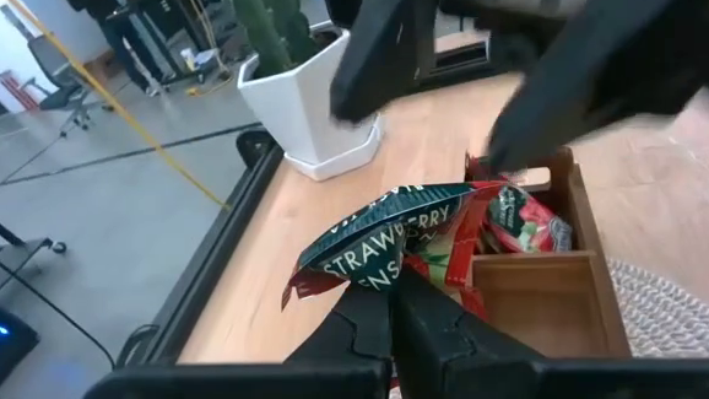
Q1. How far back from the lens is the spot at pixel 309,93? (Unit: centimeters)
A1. 39.5cm

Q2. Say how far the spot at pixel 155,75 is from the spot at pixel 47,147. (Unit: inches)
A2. 58.9in

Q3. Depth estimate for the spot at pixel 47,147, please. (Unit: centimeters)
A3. 435.6cm

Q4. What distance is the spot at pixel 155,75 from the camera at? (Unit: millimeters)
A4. 4301mm

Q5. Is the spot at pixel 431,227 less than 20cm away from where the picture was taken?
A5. Yep

